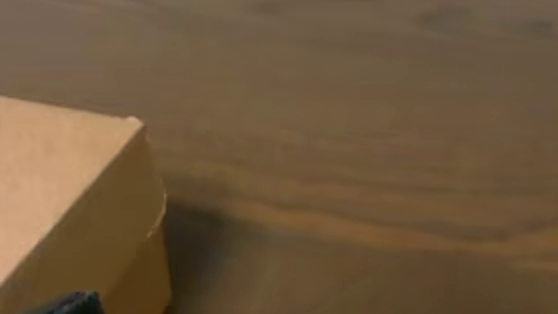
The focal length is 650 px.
### Judging by depth only, is the spot at pixel (439, 1) nearer to the viewer than the spot at pixel (27, 259)? (yes/no)
No.

### Camera-wise, the spot at pixel (21, 283) or the spot at pixel (385, 151), which is closer?
Going with the spot at pixel (21, 283).

### Distance of the spot at pixel (417, 175) from camera < 300 millimetres? (yes/no)
No.

